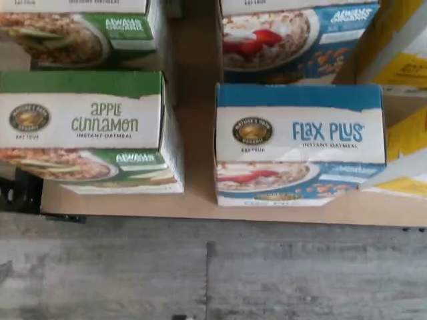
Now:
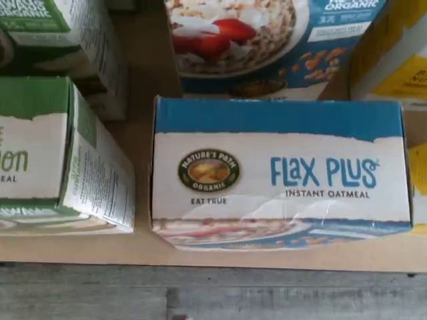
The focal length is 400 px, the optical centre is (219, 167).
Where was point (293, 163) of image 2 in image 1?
[307, 126]
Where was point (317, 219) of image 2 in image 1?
[323, 162]
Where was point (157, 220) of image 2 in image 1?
[220, 162]
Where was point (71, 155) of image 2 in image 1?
[164, 122]
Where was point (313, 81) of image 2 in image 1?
[325, 72]
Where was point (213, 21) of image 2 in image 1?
[253, 31]
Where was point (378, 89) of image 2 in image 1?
[377, 78]
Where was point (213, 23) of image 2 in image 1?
[253, 33]
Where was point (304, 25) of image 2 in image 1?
[316, 32]
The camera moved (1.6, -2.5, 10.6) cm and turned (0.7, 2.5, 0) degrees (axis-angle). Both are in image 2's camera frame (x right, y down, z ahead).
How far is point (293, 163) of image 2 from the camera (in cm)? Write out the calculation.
Same point in image 1: (307, 126)
Lens distortion: small
Without the rotation = (307, 126) rotated by (-0.7, -2.5, 0) degrees = (289, 131)
Parallax in y = 131 − 163 = -32 px
Pixels from centre = 131 − 167 = -36 px
Depth = (focal length × move down − pixels from centre × move ahead) / parallax = (400 × (-2.5) − (-36) × 10.6) / (-32) = (-1000 − (-381.6)) / (-32) = -618.4 / (-32) = 19.3 cm
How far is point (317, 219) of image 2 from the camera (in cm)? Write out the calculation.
Same point in image 1: (323, 162)
Lens distortion: small
Without the rotation = (323, 162) rotated by (-0.7, -2.5, 0) degrees = (305, 167)
Parallax in y = 167 − 219 = -52 px
Pixels from centre = 167 − 167 = 0 px
Depth = (focal length × move down − pixels from centre × move ahead) / parallax = (400 × (-2.5) − 0 × 10.6) / (-52) = (-1000 − 0) / (-52) = -1000 / (-52) = 19.2 cm
